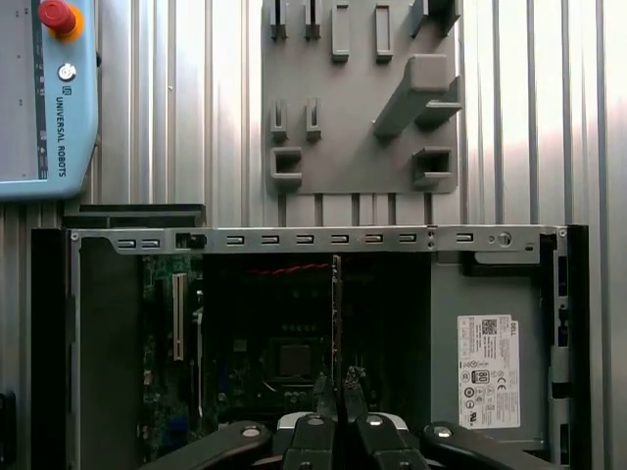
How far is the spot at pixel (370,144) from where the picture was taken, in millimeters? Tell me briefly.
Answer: From the viewpoint of this photo, the spot at pixel (370,144) is 416 mm away.
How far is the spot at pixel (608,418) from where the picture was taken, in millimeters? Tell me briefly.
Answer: From the viewpoint of this photo, the spot at pixel (608,418) is 425 mm away.
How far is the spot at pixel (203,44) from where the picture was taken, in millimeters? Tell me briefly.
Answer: From the viewpoint of this photo, the spot at pixel (203,44) is 417 mm away.
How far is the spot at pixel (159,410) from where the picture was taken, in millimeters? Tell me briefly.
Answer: From the viewpoint of this photo, the spot at pixel (159,410) is 394 mm away.
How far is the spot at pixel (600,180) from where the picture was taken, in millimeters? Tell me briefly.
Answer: From the viewpoint of this photo, the spot at pixel (600,180) is 426 mm away.
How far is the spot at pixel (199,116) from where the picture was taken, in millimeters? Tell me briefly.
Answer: From the viewpoint of this photo, the spot at pixel (199,116) is 415 mm away.
